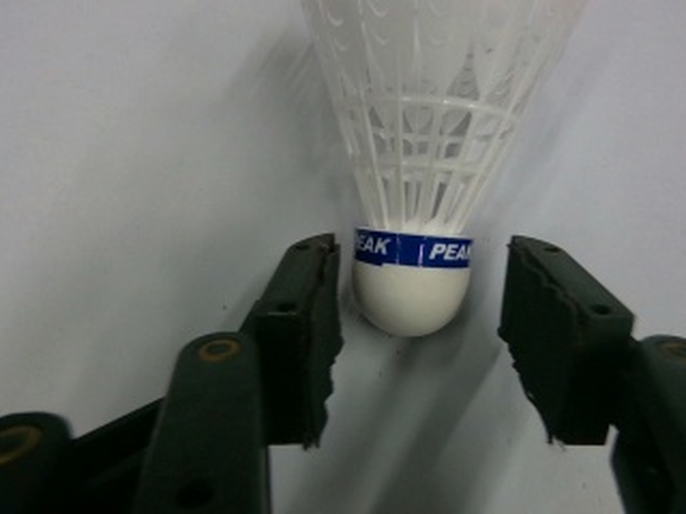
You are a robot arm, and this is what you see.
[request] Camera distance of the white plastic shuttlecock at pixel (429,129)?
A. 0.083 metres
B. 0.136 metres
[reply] A.
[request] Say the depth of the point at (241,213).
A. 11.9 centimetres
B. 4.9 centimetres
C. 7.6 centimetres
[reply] A.
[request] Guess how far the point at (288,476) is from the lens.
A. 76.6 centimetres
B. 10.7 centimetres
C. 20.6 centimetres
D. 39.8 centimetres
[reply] B.
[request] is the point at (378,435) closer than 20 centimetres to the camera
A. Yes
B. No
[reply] A.
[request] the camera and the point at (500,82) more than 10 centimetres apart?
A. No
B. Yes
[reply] A.
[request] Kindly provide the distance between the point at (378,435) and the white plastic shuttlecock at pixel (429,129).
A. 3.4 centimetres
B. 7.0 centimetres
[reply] B.
